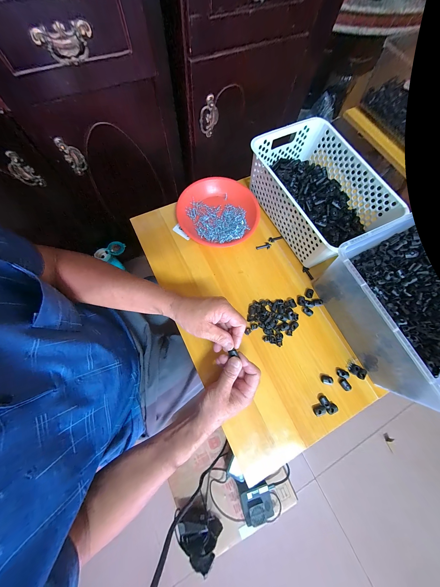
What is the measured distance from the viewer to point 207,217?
0.469 metres

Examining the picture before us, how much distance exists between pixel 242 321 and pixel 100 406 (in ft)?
0.811

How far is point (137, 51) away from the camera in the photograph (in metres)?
0.367

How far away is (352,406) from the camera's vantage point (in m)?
0.371

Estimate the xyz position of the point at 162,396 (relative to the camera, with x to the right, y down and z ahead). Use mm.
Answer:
(-122, 218, 405)

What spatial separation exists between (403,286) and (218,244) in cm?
42.2

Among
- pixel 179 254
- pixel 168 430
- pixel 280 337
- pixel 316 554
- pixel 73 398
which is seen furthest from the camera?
pixel 316 554

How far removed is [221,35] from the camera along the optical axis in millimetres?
371

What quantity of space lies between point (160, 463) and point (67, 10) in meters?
0.699

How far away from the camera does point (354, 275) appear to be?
303mm

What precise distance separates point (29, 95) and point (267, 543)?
2233mm

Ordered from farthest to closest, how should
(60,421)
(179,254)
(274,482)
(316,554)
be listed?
(316,554) > (274,482) > (179,254) > (60,421)

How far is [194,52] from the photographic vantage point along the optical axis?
1.240ft

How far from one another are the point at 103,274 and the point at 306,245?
394 mm

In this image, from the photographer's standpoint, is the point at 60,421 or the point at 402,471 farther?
the point at 402,471

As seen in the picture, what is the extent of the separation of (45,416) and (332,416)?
0.444 meters

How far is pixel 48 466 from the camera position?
7.83 inches

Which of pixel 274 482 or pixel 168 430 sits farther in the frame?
pixel 274 482

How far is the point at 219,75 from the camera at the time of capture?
0.432 m

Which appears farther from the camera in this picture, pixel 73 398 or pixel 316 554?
pixel 316 554

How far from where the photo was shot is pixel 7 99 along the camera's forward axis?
347 mm

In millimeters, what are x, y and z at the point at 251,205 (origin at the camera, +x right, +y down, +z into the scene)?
(77, -218, 474)

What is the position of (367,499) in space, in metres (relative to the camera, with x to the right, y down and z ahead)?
(0.829, 1.160, 1.080)
